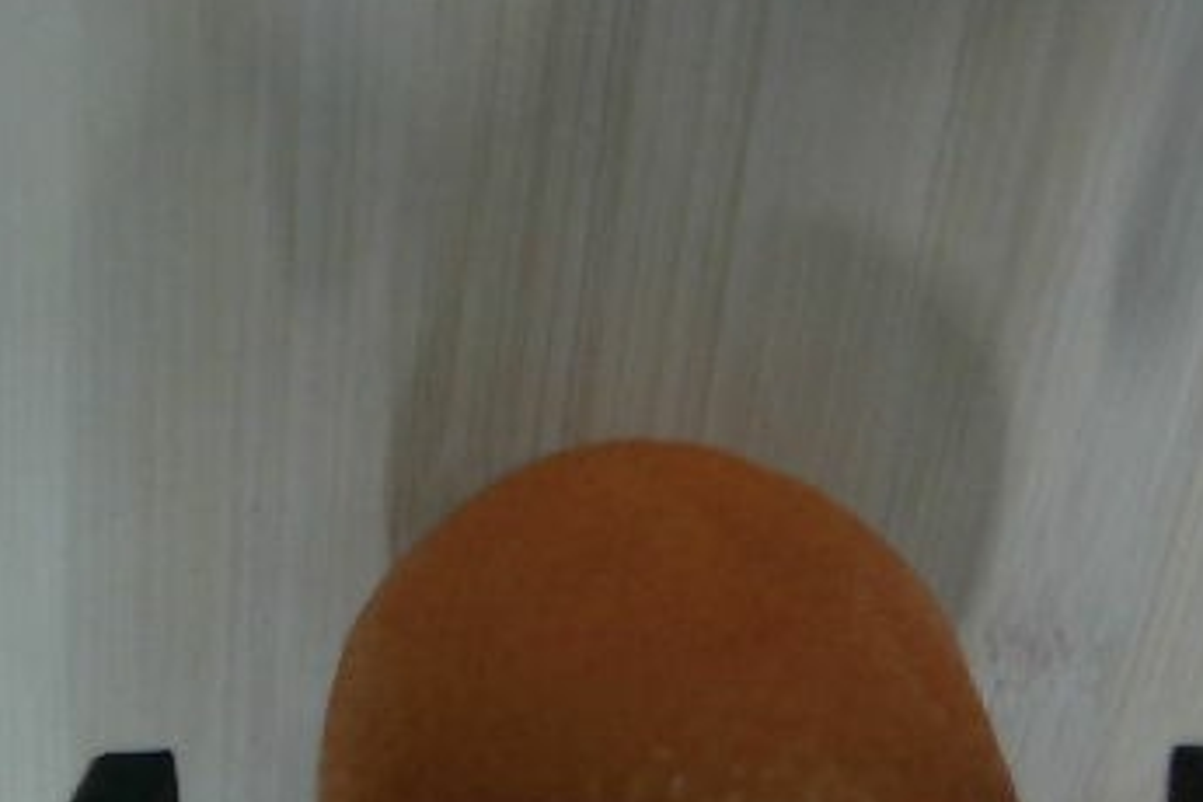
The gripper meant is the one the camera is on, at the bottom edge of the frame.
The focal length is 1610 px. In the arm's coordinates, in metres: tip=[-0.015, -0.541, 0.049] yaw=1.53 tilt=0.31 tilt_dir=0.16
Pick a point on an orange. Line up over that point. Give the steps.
Orange: pixel (667, 782)
Spot straight below the gripper: (657, 790)
Offset right in the picture: about -0.002 m
Offset up in the picture: about 0.017 m
Picture right, in the arm's axes = (cos(yaw), sin(yaw)) = (cos(1.53), sin(1.53)) = (0.041, 0.999)
Picture up, in the arm's axes = (-sin(yaw), cos(yaw)) = (-0.999, 0.041)
Move = offset right * picture right + offset up * picture up = -0.002 * (0.041, 0.999) + 0.017 * (-0.999, 0.041) = (-0.017, -0.001) m
Goal = tip + move = (-0.015, -0.541) + (-0.017, -0.001) = (-0.032, -0.542) m
Distance to move = sqrt((-0.017)^2 + (-0.001)^2) = 0.017 m
Lined up before moving (within 0.02 m)? 0.017 < 0.02, so yes
